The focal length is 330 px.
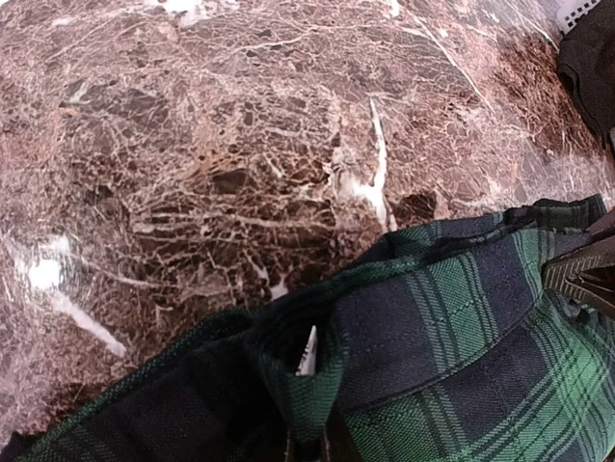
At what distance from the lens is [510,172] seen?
0.19m

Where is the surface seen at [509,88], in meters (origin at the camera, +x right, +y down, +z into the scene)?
(0.156, -0.109, 0.206)

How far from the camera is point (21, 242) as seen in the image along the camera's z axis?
0.08 m

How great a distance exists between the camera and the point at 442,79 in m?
0.17

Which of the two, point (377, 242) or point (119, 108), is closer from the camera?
point (119, 108)

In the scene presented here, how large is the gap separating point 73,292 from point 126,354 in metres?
0.03

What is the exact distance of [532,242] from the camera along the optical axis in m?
0.16

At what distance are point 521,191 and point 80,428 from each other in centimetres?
25.8

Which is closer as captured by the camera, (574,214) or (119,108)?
(119,108)

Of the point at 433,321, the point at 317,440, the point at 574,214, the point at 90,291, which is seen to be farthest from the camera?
the point at 574,214

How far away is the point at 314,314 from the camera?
9.9 cm

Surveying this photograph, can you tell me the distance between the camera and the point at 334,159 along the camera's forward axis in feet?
0.43

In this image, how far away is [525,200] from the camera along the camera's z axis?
19.0 centimetres

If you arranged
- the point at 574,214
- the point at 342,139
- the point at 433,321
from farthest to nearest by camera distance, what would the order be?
the point at 574,214 → the point at 342,139 → the point at 433,321

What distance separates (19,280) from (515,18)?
0.43 metres

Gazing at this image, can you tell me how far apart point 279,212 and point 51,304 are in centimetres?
8.7

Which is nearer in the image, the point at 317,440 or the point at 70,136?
the point at 317,440

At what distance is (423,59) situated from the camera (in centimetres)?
16.6

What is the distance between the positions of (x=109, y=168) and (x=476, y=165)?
0.18 m

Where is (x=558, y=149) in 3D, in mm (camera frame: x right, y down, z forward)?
(224, -73, 230)

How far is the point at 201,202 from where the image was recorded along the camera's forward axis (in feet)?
0.36

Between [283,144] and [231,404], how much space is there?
93 mm

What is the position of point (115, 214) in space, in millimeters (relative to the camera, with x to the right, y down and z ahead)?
(-63, -5, 96)
